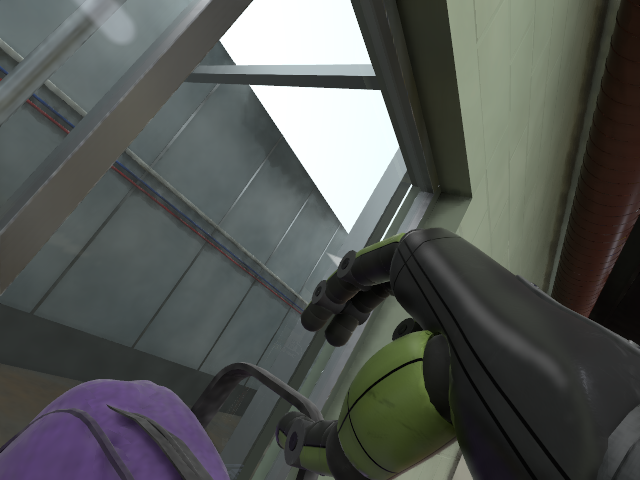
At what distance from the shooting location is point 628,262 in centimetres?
646.0

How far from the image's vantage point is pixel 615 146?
2.358 m

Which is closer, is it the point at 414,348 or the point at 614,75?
the point at 414,348

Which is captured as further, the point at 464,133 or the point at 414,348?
the point at 464,133

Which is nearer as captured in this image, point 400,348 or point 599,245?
point 400,348

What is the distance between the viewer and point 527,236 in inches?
86.07

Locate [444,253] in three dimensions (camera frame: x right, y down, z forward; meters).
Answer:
(0.040, 0.004, 0.115)

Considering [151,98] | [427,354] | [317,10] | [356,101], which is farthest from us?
[356,101]

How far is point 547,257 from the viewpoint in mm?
3730

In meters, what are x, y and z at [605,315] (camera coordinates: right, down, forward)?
(6.561, 1.735, 8.347)

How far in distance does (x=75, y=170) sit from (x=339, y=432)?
14.39 inches

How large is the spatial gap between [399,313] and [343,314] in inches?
32.66

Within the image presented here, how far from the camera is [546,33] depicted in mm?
1213

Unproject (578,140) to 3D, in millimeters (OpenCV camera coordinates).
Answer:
(2090, -804, 2937)

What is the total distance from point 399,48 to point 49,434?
2.579 feet

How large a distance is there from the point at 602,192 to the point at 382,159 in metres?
2.381

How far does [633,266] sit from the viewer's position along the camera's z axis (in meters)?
6.424

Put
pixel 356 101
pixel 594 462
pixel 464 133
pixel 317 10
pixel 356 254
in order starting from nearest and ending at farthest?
pixel 594 462 → pixel 356 254 → pixel 464 133 → pixel 317 10 → pixel 356 101

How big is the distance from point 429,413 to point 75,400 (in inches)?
8.00

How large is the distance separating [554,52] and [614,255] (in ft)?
9.503

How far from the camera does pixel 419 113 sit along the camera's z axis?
873mm

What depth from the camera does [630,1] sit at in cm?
175.7

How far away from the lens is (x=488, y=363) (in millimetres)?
77
